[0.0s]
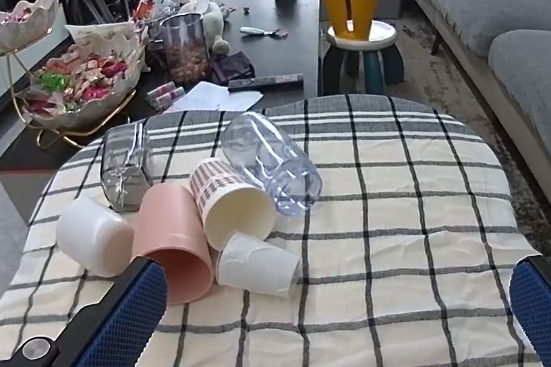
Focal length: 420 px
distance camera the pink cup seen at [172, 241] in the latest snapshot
Depth: 12.2 inches.

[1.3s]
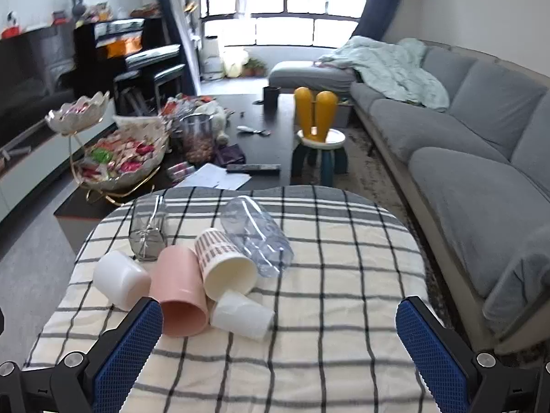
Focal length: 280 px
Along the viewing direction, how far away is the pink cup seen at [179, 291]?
About 11.3 inches.

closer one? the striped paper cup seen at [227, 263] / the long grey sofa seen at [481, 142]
The closer one is the striped paper cup.

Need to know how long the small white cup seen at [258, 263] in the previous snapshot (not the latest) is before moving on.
Roughly 2.6 inches.

